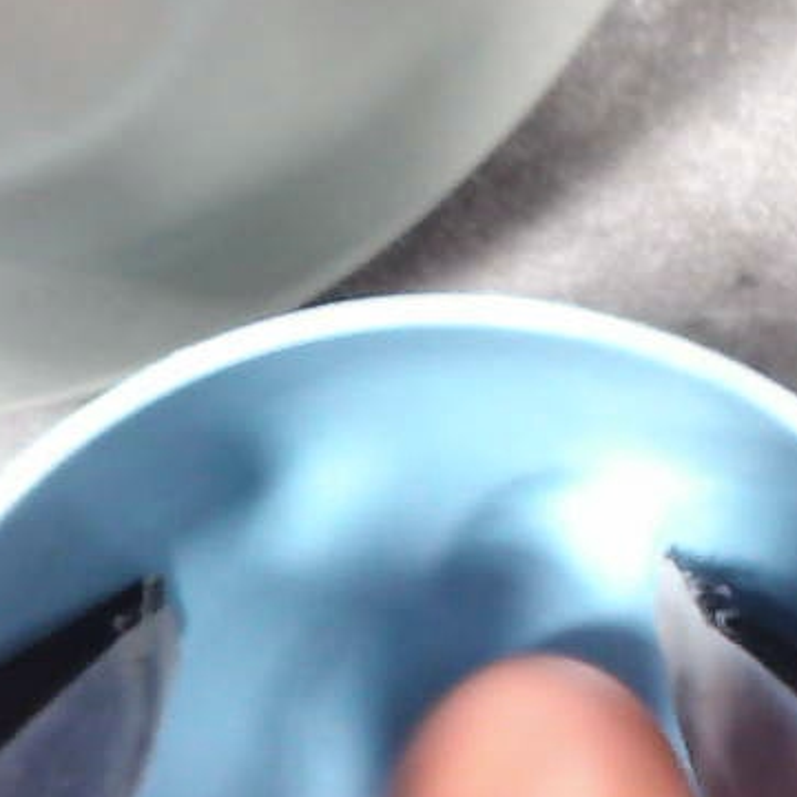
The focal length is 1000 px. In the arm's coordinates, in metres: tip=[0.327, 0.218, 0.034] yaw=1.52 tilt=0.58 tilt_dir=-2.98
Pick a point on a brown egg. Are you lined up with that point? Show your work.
Brown egg: pixel (550, 791)
Spot straight below the gripper: (428, 604)
Offset right in the picture: about 0.016 m
Offset up in the picture: about -0.020 m
Picture right, in the arm's axes = (cos(yaw), sin(yaw)) = (cos(1.52), sin(1.52)) = (0.051, 0.999)
Picture up, in the arm's axes = (-sin(yaw), cos(yaw)) = (-0.999, 0.051)
Move = offset right * picture right + offset up * picture up = 0.016 * (0.051, 0.999) + (-0.020) * (-0.999, 0.051) = (0.021, 0.015) m
New position = tip + move = (0.327, 0.218) + (0.021, 0.015) = (0.348, 0.233) m
Distance to move = sqrt(0.021^2 + 0.015^2) = 0.026 m
Lined up (within 0.02 m)? 0.026 >= 0.02, so no
